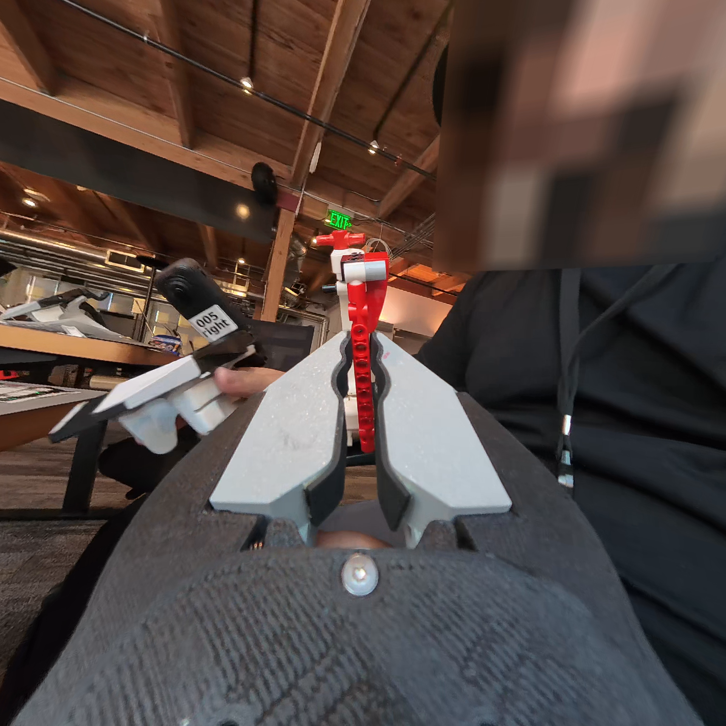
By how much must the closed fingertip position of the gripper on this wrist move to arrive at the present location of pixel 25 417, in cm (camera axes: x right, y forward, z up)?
(-31.3, 13.1, -6.6)

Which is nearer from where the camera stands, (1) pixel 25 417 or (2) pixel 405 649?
(2) pixel 405 649

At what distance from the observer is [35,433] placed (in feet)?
0.991

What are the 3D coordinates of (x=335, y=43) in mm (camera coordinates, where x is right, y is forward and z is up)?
(-203, 2230, 2338)

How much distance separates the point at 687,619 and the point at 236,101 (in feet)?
14.215

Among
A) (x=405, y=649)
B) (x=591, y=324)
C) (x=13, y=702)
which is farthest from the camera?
(x=13, y=702)

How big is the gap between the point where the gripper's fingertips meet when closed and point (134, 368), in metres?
0.694

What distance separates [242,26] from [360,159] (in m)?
1.585

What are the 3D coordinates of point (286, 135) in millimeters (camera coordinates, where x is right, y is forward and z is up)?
(-878, 3493, 2604)

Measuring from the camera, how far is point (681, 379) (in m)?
0.173

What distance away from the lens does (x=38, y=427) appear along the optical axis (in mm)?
305

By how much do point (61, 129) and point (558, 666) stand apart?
16.411 feet

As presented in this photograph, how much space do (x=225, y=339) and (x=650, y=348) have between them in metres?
0.298

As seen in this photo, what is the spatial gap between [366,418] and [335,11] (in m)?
3.341

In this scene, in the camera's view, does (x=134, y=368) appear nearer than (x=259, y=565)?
No

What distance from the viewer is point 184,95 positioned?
9.743 feet

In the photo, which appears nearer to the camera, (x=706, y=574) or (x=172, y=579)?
(x=172, y=579)

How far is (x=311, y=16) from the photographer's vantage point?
2293 mm

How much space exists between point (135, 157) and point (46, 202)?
274.2 cm

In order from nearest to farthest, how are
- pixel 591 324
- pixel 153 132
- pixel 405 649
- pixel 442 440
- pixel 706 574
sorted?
pixel 405 649, pixel 442 440, pixel 706 574, pixel 591 324, pixel 153 132

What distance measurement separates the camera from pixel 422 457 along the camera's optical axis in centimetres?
7.4

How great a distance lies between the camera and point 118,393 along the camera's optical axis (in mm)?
188

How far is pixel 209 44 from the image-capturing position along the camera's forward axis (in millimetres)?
2593

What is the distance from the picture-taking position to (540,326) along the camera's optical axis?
0.262m

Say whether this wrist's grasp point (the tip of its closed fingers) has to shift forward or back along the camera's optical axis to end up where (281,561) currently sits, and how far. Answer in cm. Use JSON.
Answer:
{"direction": "back", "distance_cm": 10.1}

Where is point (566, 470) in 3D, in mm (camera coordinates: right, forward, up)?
(132, 198, -70)

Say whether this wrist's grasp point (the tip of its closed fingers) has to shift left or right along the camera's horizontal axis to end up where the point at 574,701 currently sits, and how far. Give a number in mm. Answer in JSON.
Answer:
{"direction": "right", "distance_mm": 27}
